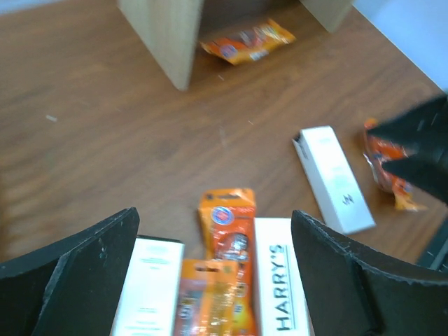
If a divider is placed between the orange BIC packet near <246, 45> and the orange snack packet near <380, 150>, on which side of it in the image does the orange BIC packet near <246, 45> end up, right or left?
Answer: left
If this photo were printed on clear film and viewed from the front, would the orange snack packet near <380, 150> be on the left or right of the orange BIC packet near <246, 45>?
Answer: right
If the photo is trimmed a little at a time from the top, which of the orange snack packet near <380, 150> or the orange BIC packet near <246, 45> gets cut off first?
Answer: the orange BIC packet
